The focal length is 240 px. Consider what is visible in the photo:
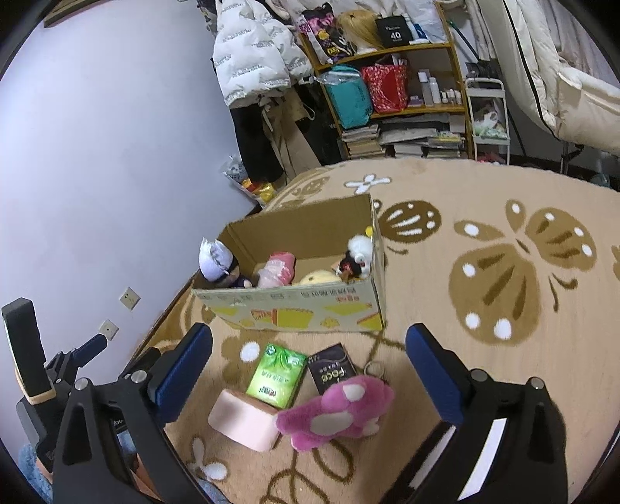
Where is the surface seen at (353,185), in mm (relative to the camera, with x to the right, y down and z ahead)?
(105, -170, 543)

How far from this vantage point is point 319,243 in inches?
15.24

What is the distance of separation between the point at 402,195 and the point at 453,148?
851 millimetres

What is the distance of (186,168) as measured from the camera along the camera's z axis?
43.10 inches

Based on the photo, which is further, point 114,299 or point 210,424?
point 114,299

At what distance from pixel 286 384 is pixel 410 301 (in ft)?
0.618

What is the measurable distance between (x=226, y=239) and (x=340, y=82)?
0.967 meters

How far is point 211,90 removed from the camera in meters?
1.073

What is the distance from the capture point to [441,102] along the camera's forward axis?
0.874m

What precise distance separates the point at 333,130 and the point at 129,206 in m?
1.145

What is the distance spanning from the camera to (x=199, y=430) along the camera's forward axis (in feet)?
0.815

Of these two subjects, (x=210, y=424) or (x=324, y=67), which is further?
(x=324, y=67)

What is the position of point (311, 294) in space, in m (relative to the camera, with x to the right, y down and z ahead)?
(0.003, 0.038, 0.243)

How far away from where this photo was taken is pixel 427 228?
1.201ft

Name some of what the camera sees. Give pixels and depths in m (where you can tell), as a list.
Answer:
- small packet [333, 372]: 0.248 m
- shelf [426, 110]: 0.886 m
- soft block [243, 418]: 0.210 m
- pink plush [337, 410]: 0.184 m
- tissue pack [277, 373]: 0.259 m
- wall [116, 136]

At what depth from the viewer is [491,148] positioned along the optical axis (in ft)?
2.766

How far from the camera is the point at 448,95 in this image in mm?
819

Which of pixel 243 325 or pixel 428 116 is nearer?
pixel 243 325
